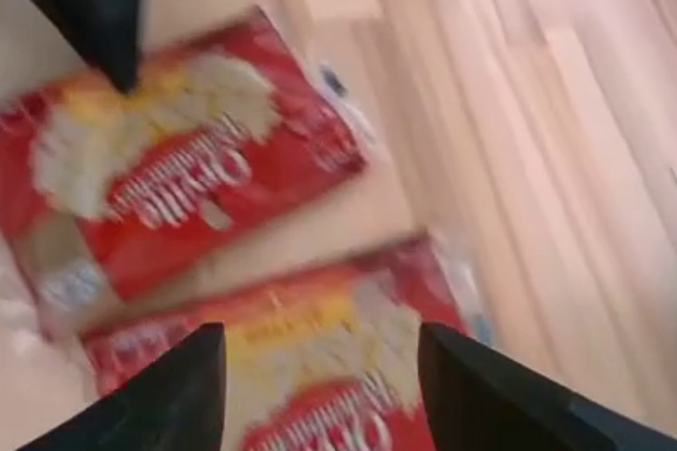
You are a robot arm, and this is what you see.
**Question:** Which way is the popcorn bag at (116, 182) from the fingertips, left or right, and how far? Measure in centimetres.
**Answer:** Left 7.9 centimetres.

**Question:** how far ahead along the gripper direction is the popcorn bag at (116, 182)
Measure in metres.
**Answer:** 0.135 metres.

